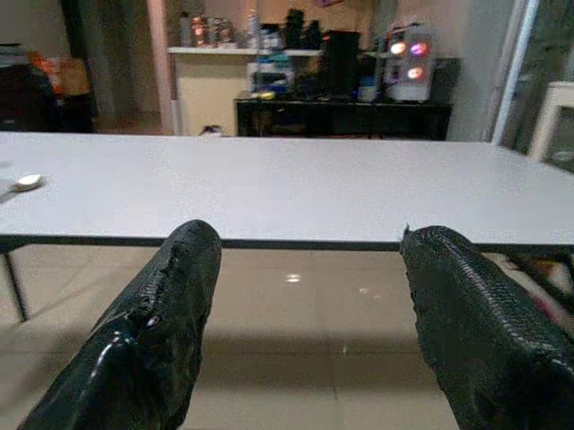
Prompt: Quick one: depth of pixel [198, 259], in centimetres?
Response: Roughly 8.0 centimetres

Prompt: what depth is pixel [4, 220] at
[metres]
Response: Roughly 0.494 metres

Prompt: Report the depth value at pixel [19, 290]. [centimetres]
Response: Roughly 118.8 centimetres

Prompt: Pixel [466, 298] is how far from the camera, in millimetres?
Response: Roughly 69 millimetres

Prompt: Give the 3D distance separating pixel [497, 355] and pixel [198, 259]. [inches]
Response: Roughly 2.4 inches

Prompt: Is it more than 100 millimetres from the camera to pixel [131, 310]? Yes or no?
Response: No

